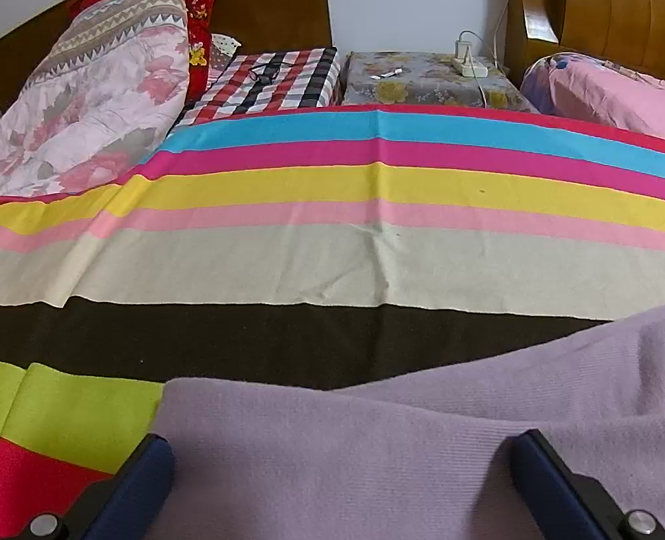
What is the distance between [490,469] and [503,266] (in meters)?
0.12

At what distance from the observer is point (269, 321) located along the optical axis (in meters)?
0.17

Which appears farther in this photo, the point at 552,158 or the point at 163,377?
the point at 552,158

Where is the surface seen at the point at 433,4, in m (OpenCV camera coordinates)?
(0.332, -0.925, 1.157)

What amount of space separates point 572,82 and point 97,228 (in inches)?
43.66

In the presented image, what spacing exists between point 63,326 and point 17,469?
81 millimetres

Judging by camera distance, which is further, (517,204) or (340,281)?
(517,204)

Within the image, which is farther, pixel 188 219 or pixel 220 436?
pixel 188 219

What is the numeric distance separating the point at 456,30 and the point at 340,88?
0.56 meters

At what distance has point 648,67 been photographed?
0.98m

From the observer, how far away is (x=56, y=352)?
16.9 centimetres

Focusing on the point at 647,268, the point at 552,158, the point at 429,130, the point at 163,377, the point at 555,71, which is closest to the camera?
the point at 163,377

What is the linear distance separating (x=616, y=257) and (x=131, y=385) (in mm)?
255

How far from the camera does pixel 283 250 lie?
0.689 ft

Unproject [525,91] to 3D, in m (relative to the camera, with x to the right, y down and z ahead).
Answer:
(0.584, -0.571, 1.080)

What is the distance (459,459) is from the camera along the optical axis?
0.10 metres

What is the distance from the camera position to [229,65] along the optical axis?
45.60 inches

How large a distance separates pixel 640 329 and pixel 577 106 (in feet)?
3.10

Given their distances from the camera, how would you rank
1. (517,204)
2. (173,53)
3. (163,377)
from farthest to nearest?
(173,53) > (517,204) > (163,377)

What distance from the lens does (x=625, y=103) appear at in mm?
706

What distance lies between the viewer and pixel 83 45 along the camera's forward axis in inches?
34.52

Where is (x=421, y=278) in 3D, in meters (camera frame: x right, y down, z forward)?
(0.041, 0.004, 0.187)

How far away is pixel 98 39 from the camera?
34.01 inches
